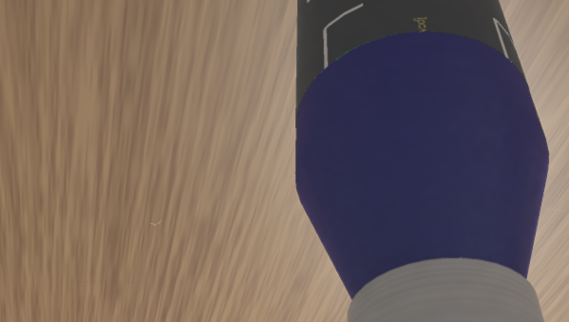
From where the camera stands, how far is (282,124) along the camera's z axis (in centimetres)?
25.8

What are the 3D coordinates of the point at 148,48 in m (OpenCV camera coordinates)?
(-0.044, -0.037, 0.235)

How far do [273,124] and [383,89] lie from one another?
5.52 inches

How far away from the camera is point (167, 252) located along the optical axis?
0.312m

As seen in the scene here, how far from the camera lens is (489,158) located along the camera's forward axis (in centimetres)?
11.4

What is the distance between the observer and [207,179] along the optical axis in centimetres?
27.9

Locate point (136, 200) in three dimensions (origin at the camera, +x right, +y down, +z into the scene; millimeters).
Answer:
(-59, 16, 289)

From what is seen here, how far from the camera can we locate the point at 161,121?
25.8 cm

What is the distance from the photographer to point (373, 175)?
0.115m

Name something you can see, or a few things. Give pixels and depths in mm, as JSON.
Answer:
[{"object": "bottle", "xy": [419, 152], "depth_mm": 113}]

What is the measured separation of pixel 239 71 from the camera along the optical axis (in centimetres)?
24.1

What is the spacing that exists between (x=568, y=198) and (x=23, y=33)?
0.210 metres

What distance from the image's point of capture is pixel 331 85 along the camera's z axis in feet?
0.423
